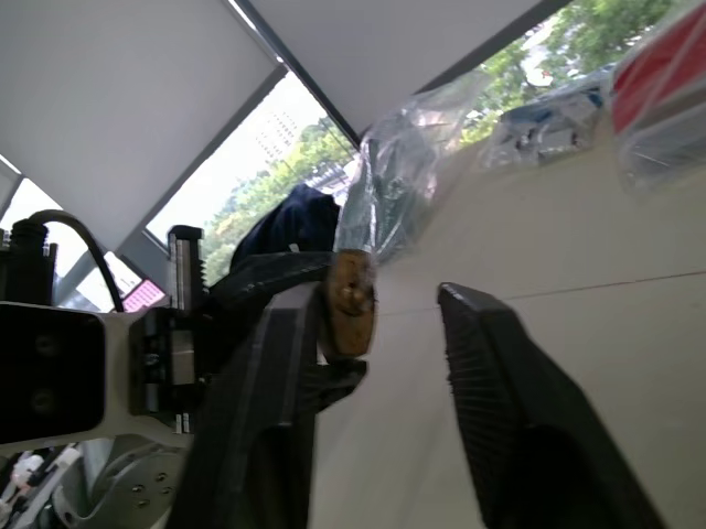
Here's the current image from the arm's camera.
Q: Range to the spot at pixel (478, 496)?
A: 73 mm
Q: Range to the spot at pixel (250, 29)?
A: 911 mm
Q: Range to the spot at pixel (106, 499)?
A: 221 mm
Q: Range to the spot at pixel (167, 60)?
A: 993 mm
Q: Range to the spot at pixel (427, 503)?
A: 250 mm
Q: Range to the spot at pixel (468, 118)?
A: 612 mm
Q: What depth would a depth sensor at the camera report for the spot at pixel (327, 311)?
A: 107 mm
